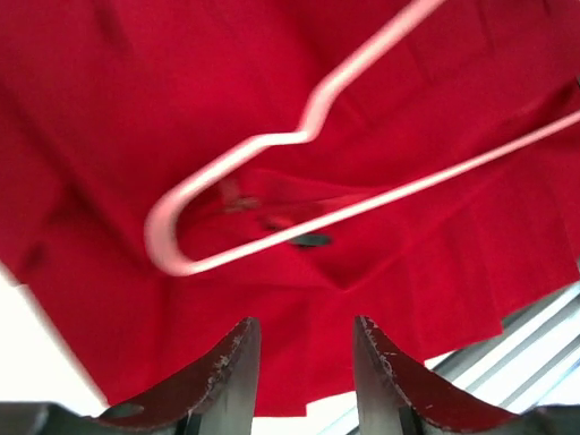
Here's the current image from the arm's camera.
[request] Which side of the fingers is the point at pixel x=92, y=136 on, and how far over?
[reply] Left 9.4 cm.
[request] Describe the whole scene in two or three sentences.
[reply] A creased piece of red fabric fills most of the view, with a pale pink, bent rod-like object, possibly a clothes hanger, lying across it. Two dark gripper fingers reach in from the bottom edge. A bright white surface shows at the lower left, and pale and grey stripes are visible at the lower right.
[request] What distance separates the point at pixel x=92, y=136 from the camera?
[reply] 19.5 cm.
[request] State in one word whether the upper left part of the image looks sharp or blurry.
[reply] Blurry
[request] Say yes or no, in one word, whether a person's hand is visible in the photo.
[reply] No
